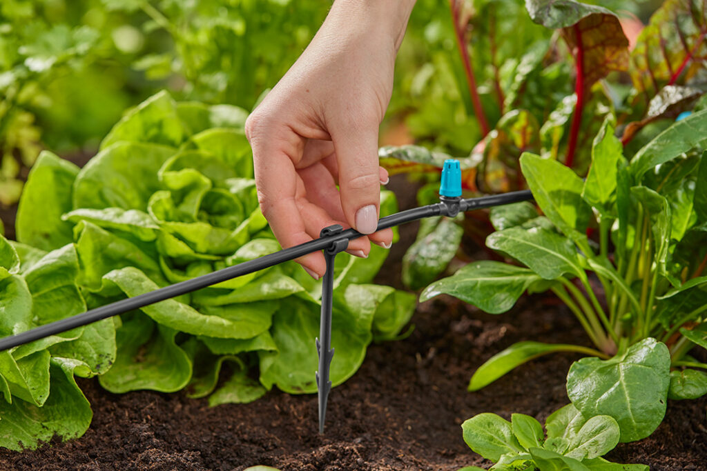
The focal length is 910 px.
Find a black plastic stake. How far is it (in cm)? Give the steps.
Location: (326, 321)
Endpoints: (320, 432), (333, 225)
Apparent size = √((333 - 320)² + (432 - 225)²) = 207 px
Real size ≈ 13.0 cm
Depth = focal length × real size / apparent size = 910 × 13.0 / 207 = 57.1 cm
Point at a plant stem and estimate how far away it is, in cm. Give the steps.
Location: (579, 99)
Endpoints: (570, 166), (578, 26)
Apparent size = √((578 - 570)² + (166 - 26)²) = 140 px
Real size ≈ 11.1 cm
Depth = focal length × real size / apparent size = 910 × 11.1 / 140 = 72.2 cm
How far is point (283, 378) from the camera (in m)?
0.67
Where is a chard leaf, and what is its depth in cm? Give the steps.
Location: (485, 285)
Endpoints: (420, 294), (540, 278)
Apparent size = √((540 - 420)² + (294 - 278)²) = 121 px
Real size ≈ 8.4 cm
Depth = focal length × real size / apparent size = 910 × 8.4 / 121 = 63.2 cm
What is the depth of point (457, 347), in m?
0.74
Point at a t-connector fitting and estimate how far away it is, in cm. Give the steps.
Location: (451, 188)
Endpoints: (451, 158), (451, 216)
Apparent size = 216 - 158 = 58 px
Real size ≈ 3.8 cm
Depth = focal length × real size / apparent size = 910 × 3.8 / 58 = 59.6 cm
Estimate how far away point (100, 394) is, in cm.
63.4
